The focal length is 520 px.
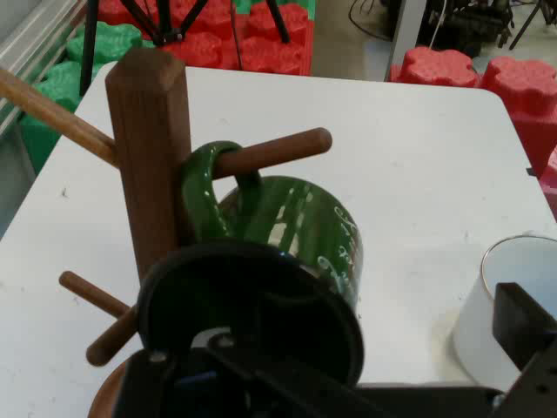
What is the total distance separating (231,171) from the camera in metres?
0.20

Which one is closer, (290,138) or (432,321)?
(290,138)

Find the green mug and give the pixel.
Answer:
(297, 226)

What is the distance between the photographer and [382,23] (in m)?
2.29

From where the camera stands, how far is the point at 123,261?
1.726 ft

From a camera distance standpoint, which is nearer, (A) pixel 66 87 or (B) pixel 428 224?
(B) pixel 428 224

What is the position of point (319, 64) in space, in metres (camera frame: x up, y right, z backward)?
(0.551, 0.156, -2.020)

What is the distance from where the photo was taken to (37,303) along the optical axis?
19.13 inches

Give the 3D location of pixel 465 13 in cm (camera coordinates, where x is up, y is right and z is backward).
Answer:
(73.4, 69.8, -199.6)

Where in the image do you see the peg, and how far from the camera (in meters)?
(278,150), 0.189 meters

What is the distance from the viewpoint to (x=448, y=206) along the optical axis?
2.007 ft

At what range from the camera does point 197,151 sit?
0.20m

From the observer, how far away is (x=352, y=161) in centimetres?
66.4

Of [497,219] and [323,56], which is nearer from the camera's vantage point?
[497,219]

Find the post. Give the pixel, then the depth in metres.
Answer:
(153, 157), 0.196 metres

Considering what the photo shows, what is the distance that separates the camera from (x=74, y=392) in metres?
0.43

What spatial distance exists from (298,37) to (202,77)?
1.121 feet

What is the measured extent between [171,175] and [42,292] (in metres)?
0.35

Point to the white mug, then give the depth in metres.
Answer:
[479,340], 0.426 metres

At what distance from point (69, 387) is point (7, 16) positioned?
68.0 cm

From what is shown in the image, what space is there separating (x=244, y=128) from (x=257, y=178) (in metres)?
0.49
